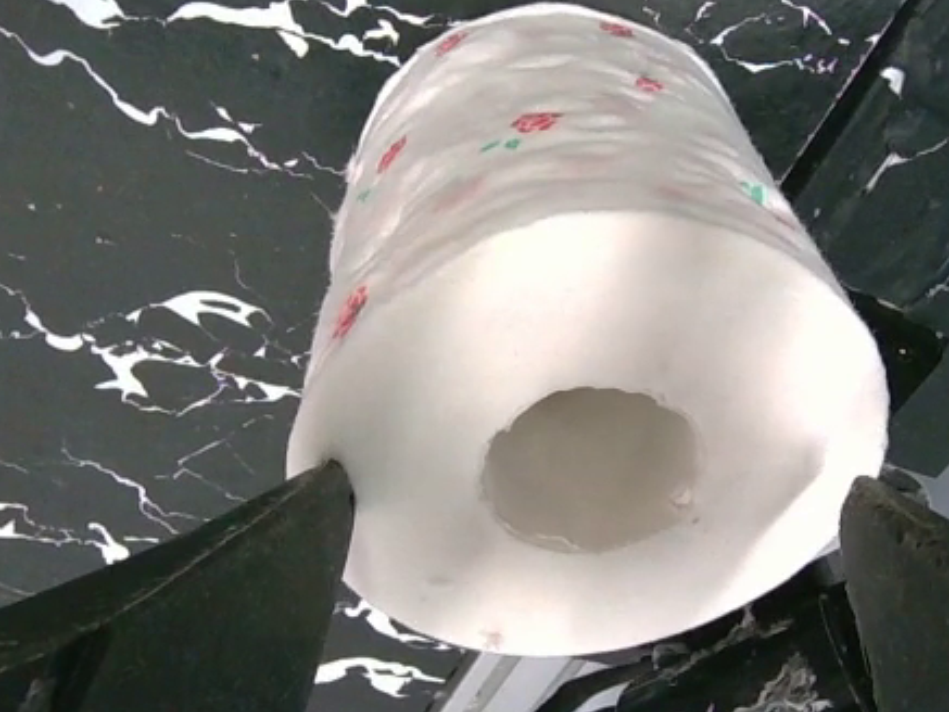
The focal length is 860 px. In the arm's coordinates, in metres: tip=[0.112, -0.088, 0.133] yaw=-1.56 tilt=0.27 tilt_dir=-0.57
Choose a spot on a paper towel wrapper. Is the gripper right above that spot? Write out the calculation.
Paper towel wrapper: at (711, 415)
Going straight down, the gripper lands at: (573, 399)
Offset right in the picture ~ 0.021 m
Offset up in the picture ~ 0.014 m
Picture right, in the arm's axes = (cos(yaw), sin(yaw)) = (cos(-1.56), sin(-1.56)) = (0.011, -1.000)
Picture up, in the arm's axes = (-sin(yaw), cos(yaw)) = (1.000, 0.011)
Move = offset right * picture right + offset up * picture up = 0.021 * (0.011, -1.000) + 0.014 * (1.000, 0.011) = (0.014, -0.021) m
Target = tip + move = (0.112, -0.088) + (0.014, -0.021) = (0.126, -0.109) m
Distance to move = sqrt(0.014**2 + (-0.021)**2) = 0.025 m
Lined up (within 0.02 m)? 0.025 >= 0.02, so no
